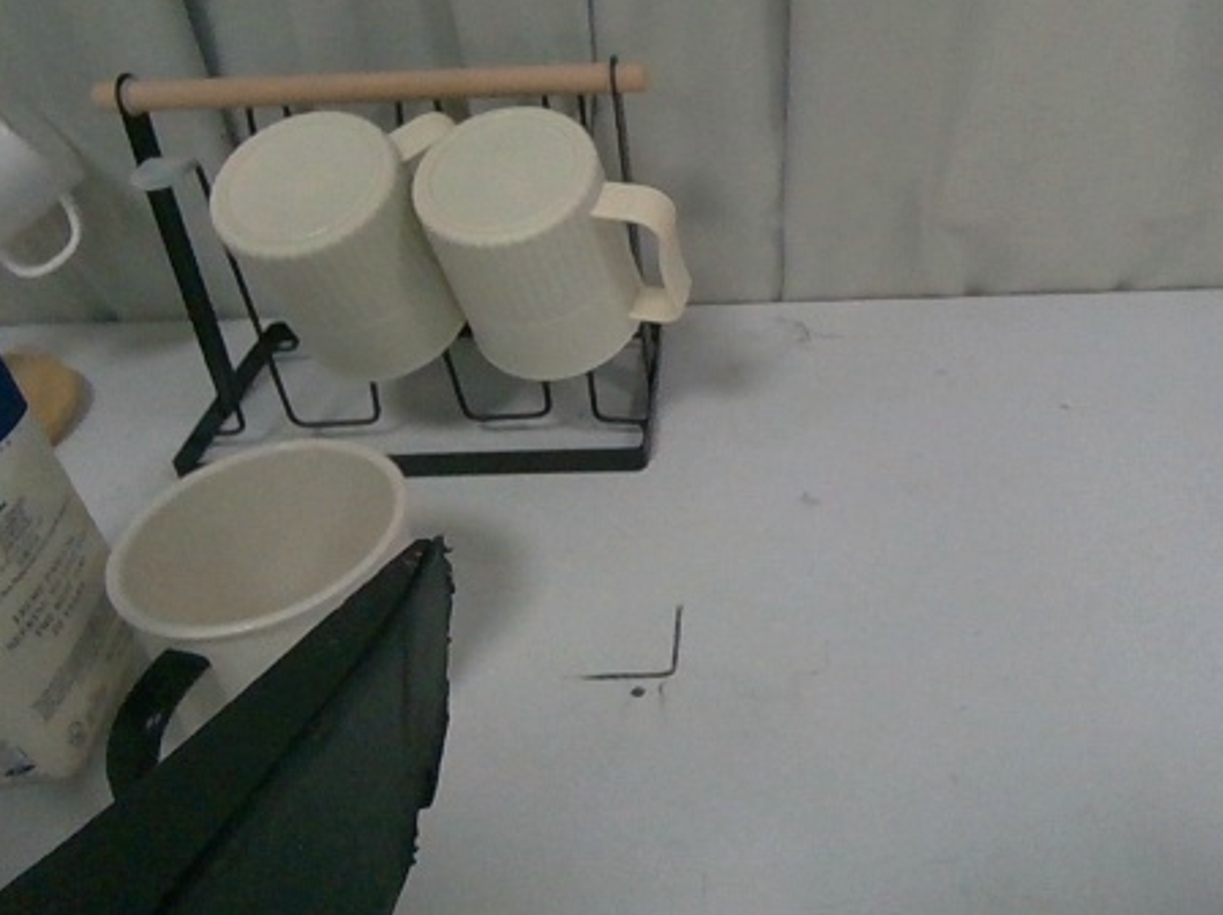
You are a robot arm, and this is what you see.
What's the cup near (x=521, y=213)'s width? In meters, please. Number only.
0.089

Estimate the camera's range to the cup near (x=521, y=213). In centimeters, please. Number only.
42.3

